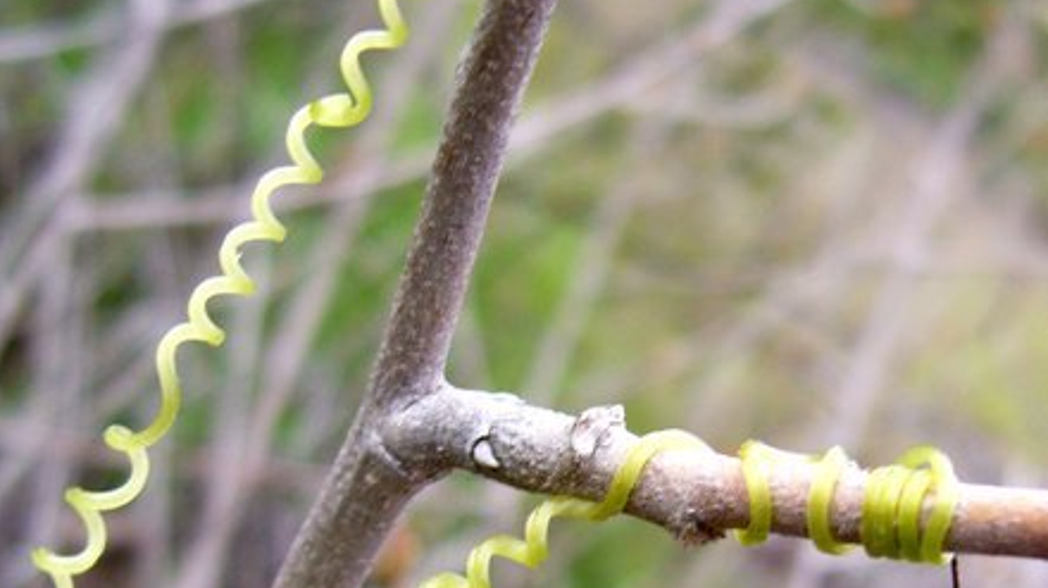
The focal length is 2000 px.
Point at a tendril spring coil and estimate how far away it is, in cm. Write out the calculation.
Pixel: (884, 503)
Edges: (749, 489), (953, 513)
Apparent size = √((953 - 749)² + (513 - 489)²) = 205 px
Actual size ≈ 1.2 cm
Distance = focal length × actual size / apparent size = 2000 × 1.2 / 205 = 11.7 cm
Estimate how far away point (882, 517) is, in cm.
11.2
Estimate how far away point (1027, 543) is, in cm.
10.9
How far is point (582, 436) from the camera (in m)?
0.120
